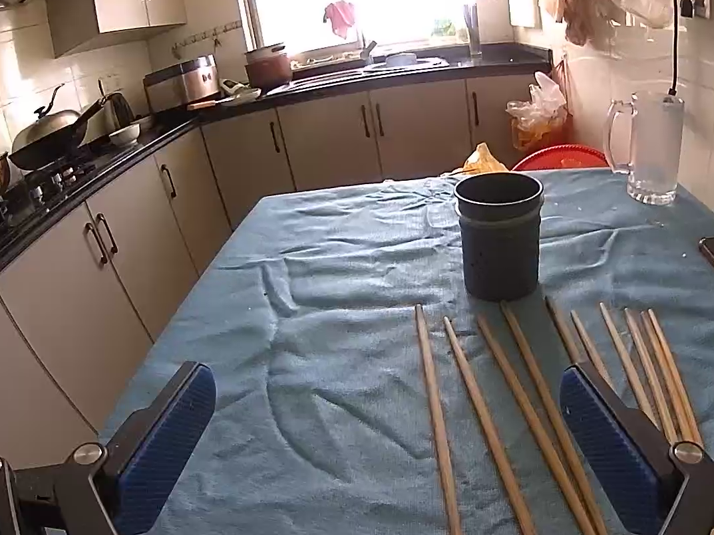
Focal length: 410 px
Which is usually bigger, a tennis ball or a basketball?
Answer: A basketball is bigger than a tennis ball.
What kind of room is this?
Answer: A kitchen
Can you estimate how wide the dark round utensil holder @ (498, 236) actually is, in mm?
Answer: 72 millimetres
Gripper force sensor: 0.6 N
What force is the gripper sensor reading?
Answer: The gripper force sensor reads 0.6 N.
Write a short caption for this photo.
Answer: Wooden chopsticks are laid out beside a dark cup on a blue tablecloth.
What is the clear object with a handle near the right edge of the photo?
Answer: It is a clear mug.
